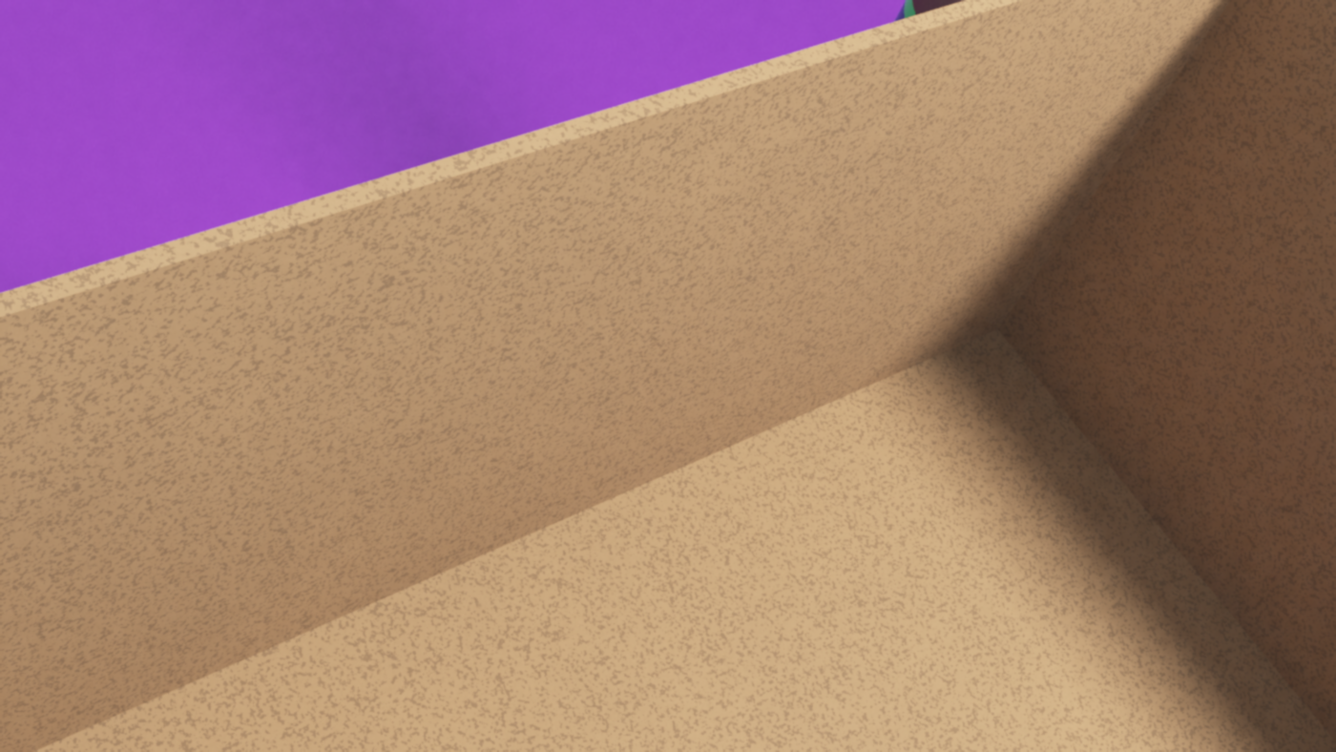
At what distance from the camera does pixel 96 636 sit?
0.527 metres

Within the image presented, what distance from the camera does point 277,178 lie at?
5.728ft

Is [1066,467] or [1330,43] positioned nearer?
[1330,43]

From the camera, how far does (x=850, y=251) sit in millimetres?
622

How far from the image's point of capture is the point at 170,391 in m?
0.448

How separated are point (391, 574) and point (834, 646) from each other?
0.155 meters

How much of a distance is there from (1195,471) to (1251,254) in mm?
93

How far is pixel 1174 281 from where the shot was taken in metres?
0.699

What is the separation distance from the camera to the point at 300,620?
1.971 feet

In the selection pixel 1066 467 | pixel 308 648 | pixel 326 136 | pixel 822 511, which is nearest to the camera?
pixel 308 648

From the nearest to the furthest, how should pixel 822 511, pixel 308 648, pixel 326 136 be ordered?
pixel 308 648, pixel 822 511, pixel 326 136

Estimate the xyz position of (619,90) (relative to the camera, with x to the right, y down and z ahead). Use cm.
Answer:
(-4.8, -28.3, 194.3)

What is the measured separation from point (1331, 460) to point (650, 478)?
0.765 feet

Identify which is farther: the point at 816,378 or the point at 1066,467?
the point at 1066,467

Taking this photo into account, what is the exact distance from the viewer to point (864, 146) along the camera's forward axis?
56.4 cm

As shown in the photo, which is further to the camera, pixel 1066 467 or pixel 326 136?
pixel 326 136

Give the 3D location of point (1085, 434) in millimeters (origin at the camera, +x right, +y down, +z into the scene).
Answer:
(162, 23, 759)

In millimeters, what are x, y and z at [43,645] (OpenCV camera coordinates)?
(-163, 71, 513)

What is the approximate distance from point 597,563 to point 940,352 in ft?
0.590

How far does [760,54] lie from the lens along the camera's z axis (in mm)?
2036

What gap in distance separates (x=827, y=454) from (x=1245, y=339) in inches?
6.00

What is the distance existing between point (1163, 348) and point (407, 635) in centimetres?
29.3

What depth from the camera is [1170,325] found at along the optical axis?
0.707 meters
